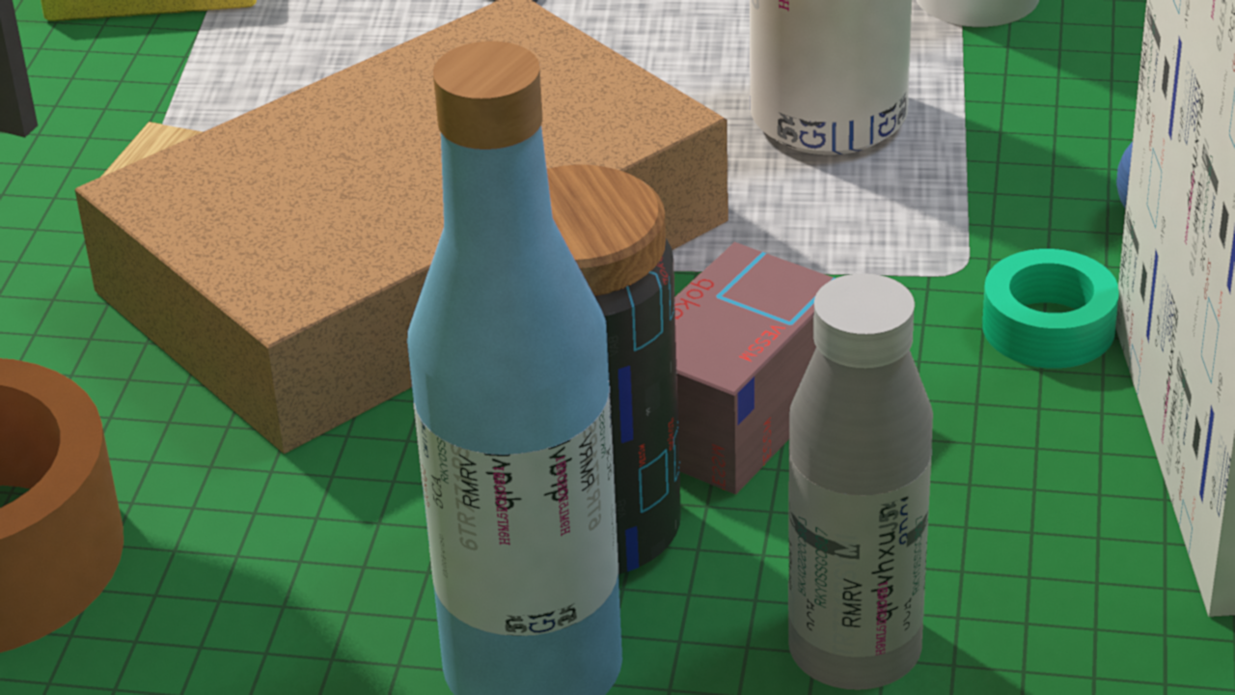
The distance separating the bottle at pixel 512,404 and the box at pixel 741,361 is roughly seventeen centimetres.
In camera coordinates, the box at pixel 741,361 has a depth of ninety-three centimetres.
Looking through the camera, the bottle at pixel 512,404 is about seventy-eight centimetres away.
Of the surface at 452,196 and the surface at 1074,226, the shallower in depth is the surface at 452,196.
